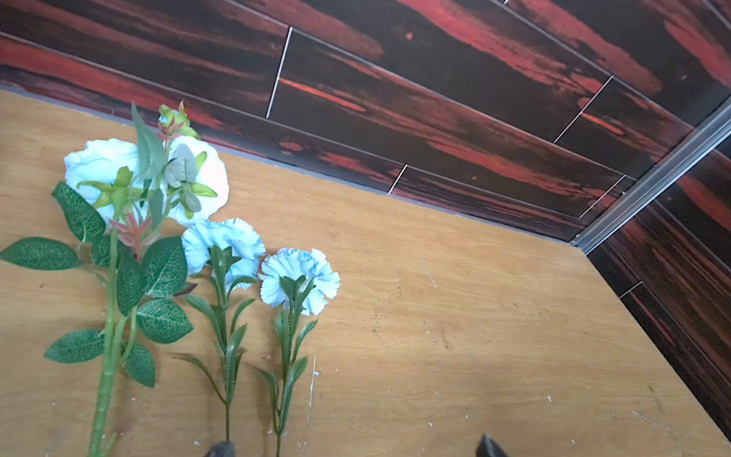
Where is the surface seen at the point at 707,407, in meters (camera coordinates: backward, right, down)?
(-0.591, 0.572, 0.282)

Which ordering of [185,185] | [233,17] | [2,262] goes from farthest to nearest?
[233,17] → [185,185] → [2,262]

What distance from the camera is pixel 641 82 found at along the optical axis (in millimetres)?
567

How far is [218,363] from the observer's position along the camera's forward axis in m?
0.263

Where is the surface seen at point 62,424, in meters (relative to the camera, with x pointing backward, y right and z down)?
(-0.194, -0.185, 0.112)

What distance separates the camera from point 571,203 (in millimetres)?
723

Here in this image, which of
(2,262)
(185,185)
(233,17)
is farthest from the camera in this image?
(233,17)

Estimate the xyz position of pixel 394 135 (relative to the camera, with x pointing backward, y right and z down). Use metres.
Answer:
(-0.518, 0.042, -0.123)

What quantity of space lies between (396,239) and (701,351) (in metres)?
0.578

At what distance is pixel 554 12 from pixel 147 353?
55.0cm

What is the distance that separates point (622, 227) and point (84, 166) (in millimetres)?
917

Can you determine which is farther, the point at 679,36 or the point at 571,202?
the point at 571,202

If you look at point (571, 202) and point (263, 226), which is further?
point (571, 202)

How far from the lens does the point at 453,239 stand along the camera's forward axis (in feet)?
1.848

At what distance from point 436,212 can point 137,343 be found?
47.1cm

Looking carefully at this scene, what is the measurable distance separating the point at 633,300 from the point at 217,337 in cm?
80.2

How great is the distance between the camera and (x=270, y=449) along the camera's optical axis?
237 millimetres

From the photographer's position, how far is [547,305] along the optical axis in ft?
1.832

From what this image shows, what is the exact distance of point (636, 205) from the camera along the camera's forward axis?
2.442ft

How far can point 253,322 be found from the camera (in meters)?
0.303

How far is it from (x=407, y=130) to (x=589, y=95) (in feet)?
0.922

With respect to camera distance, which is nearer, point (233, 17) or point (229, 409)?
point (229, 409)

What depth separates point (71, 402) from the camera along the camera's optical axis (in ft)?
0.668
